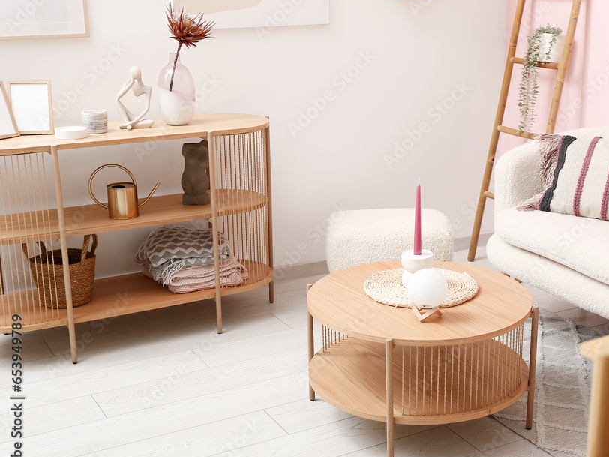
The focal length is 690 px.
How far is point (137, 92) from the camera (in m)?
2.674
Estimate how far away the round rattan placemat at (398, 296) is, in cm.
218.0
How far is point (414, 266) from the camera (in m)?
2.113
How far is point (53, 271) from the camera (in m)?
2.641
